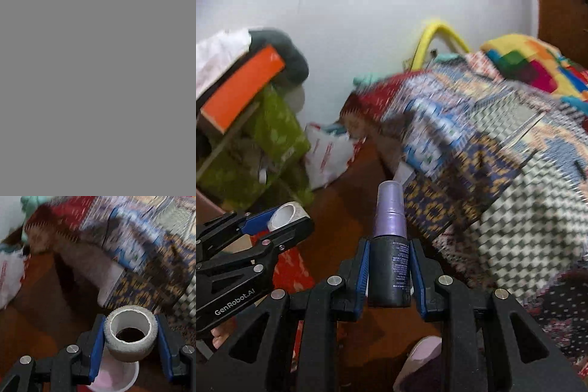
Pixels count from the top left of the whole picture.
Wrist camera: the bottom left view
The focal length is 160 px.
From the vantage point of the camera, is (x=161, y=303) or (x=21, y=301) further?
(x=21, y=301)

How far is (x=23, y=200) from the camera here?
0.70 metres

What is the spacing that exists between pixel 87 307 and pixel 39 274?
338mm

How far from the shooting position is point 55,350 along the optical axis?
2.172 feet

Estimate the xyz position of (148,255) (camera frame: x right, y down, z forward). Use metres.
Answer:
(0.113, -0.086, 0.342)

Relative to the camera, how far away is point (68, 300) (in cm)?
78.3

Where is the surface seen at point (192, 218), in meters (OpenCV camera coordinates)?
(0.301, -0.245, 0.419)

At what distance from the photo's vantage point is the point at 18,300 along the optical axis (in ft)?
2.53

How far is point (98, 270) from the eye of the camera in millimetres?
407

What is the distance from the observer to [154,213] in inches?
14.69

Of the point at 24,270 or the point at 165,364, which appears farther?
the point at 24,270

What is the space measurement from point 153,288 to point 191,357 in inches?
13.03

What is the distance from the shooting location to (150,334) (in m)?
0.10

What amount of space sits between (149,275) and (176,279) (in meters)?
0.07

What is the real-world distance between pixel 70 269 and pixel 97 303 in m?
0.21

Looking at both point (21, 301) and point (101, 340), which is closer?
point (101, 340)

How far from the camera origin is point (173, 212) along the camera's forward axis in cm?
43.1
